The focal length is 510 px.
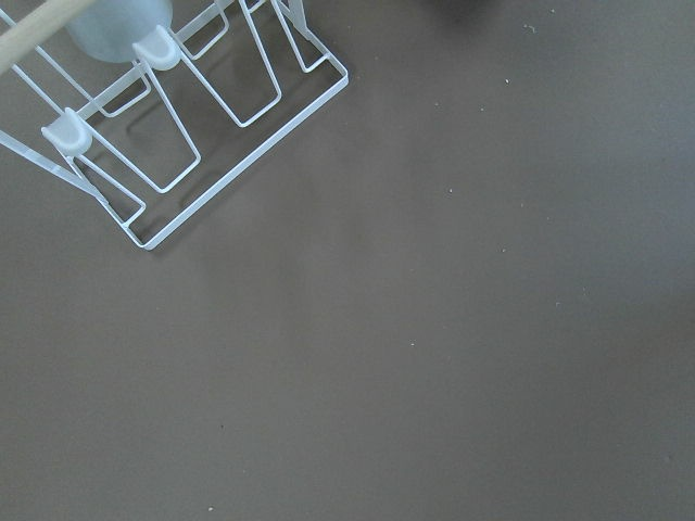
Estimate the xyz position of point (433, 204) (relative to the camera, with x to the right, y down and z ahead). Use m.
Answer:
(0.072, -0.049, 0.424)

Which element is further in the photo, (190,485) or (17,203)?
(17,203)

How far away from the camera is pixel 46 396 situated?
1.330 feet

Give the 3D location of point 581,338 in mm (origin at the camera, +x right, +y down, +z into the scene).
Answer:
(187, 60, 406)

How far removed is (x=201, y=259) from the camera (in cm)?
42.0

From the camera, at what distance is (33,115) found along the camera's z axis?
1.447 feet

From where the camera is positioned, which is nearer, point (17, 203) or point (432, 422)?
point (432, 422)

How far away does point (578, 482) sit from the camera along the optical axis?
1.277 ft

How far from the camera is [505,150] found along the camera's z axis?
42.9 centimetres

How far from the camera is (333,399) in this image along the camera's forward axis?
0.401 metres

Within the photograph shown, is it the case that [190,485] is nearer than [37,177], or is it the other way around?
[190,485]

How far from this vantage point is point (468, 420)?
0.397m

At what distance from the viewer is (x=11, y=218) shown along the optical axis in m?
0.428

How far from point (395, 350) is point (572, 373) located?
14.2 centimetres

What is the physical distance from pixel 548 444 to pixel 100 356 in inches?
14.32

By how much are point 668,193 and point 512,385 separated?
209 mm

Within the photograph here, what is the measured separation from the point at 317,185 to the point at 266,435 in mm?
208
